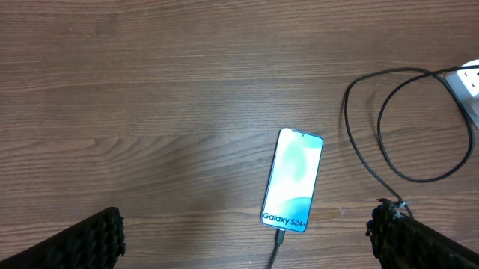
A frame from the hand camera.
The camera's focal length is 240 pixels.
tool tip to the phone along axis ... 260mm.
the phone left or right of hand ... Right.
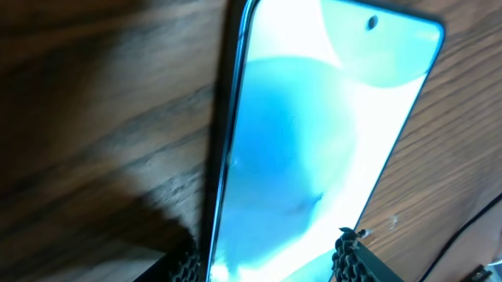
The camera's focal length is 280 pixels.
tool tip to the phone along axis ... 5mm.
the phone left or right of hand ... Right.
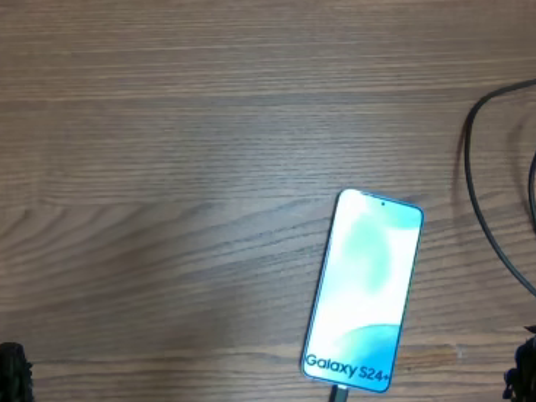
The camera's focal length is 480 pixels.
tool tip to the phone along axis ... 242mm.
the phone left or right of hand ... Right.
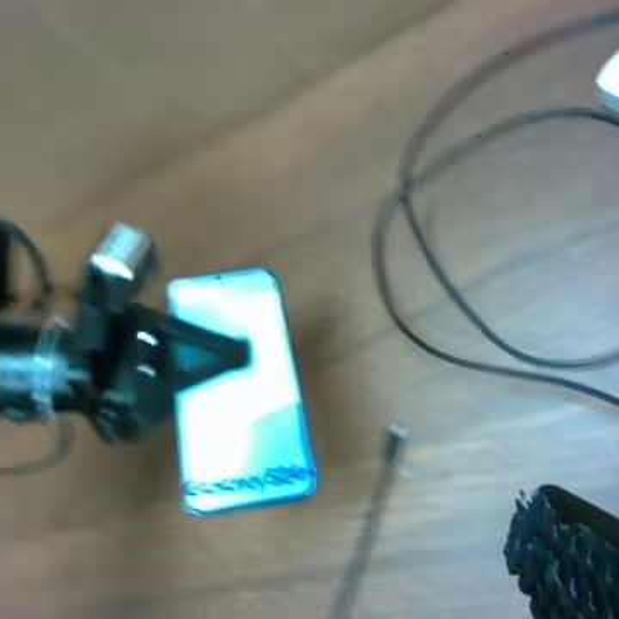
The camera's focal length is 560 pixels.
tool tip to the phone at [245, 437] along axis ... 198mm.
